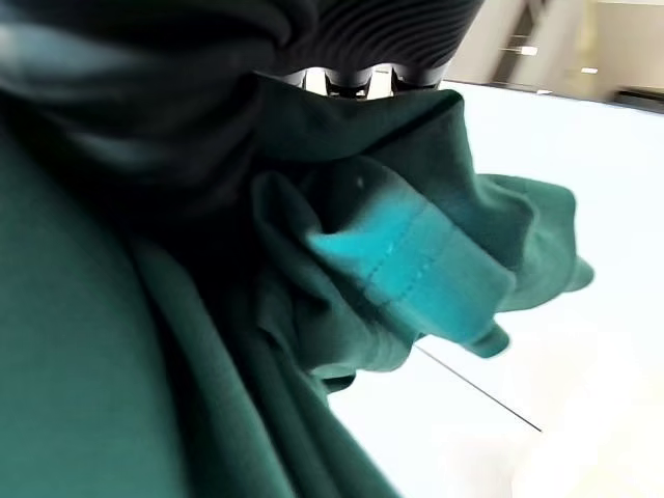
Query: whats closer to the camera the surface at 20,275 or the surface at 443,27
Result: The surface at 20,275.
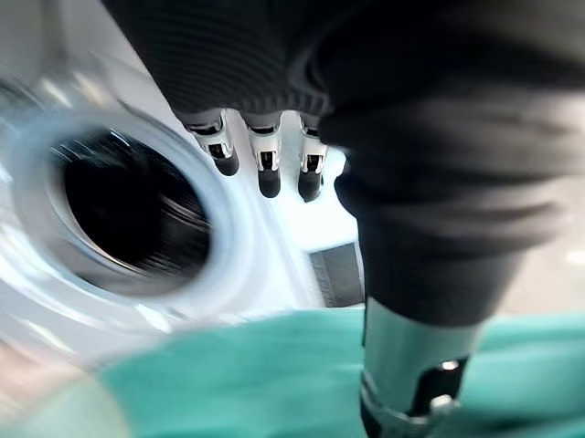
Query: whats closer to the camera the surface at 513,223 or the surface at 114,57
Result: The surface at 513,223.
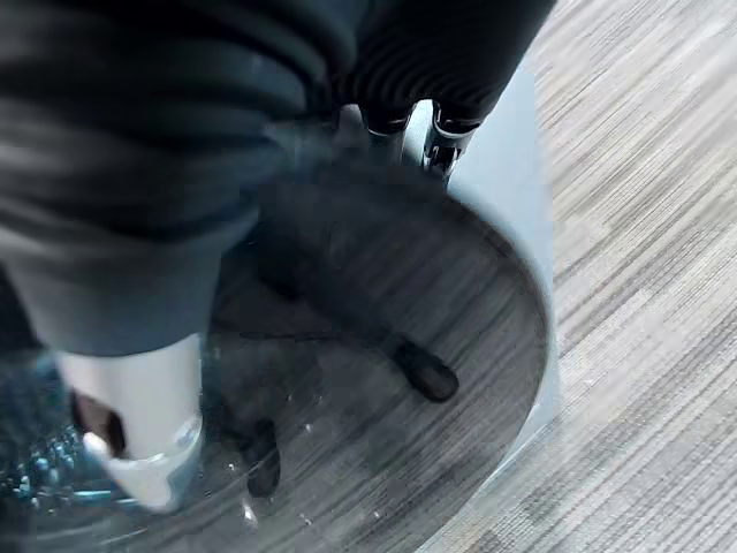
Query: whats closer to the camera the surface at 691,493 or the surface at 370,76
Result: The surface at 370,76.
